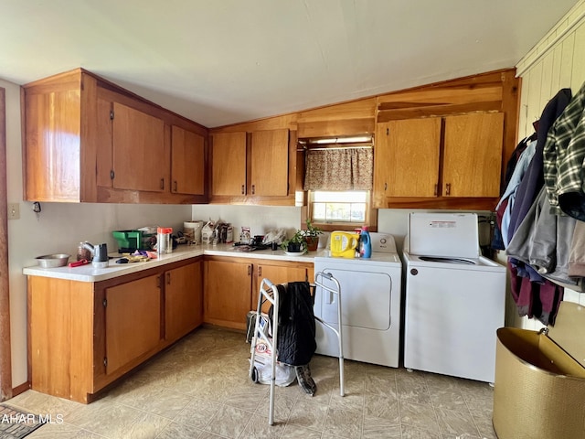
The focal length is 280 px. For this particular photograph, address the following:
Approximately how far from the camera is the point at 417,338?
221 cm

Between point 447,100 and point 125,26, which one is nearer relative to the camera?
point 125,26

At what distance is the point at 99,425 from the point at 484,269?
2.74 m

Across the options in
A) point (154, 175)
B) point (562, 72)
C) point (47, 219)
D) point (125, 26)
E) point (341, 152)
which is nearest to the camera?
point (125, 26)

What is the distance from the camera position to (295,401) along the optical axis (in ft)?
6.35

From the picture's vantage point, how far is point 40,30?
1372 millimetres

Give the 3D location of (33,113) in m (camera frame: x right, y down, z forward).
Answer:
(-1.80, -0.73, 1.94)

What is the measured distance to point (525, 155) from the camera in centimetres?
174

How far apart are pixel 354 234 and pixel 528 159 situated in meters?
1.29

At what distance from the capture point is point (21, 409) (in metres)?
1.82

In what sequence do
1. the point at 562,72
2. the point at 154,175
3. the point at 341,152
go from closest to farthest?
1. the point at 562,72
2. the point at 154,175
3. the point at 341,152

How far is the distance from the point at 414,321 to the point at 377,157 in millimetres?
1425

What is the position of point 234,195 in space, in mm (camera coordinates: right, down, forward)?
(-651, -272, 3139)

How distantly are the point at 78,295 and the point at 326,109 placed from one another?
254 cm

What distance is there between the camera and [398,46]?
1.75m

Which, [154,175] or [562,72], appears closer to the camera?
[562,72]

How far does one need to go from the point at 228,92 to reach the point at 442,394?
2.81 meters

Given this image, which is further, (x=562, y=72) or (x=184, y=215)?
(x=184, y=215)

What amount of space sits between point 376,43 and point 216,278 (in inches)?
96.7

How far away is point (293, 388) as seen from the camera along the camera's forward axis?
207 cm

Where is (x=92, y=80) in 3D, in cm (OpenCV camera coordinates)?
(-133, -92, 186)

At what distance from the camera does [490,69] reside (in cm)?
221

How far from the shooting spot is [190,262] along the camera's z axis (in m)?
2.75
